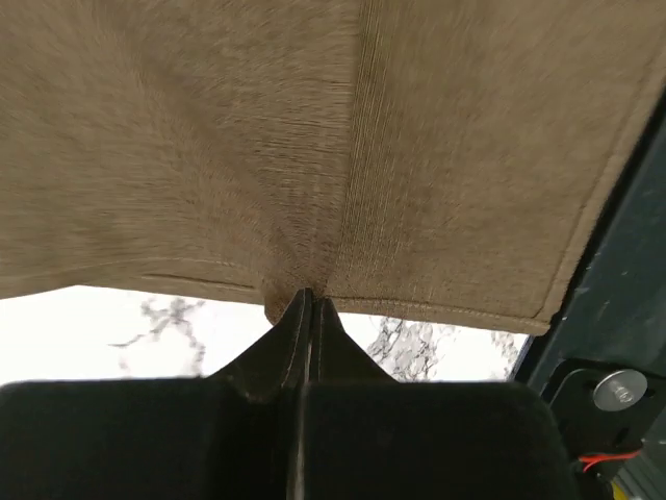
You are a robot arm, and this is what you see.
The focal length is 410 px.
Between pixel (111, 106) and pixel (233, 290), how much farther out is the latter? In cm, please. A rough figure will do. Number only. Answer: 4
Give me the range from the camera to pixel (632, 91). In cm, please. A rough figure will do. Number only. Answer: 17
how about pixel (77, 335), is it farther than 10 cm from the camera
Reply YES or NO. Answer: YES.
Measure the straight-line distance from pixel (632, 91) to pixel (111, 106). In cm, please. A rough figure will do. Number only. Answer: 21
